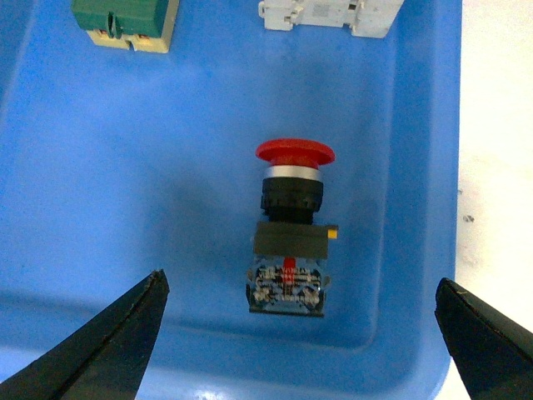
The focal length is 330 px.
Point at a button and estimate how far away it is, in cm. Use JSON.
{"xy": [291, 234], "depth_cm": 14.4}
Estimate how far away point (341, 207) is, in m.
0.180
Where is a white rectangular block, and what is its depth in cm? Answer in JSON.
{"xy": [329, 12], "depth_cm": 18.9}
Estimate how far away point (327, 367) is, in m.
0.146
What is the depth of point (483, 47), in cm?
20.5
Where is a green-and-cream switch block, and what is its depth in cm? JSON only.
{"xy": [126, 17], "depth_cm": 16.7}
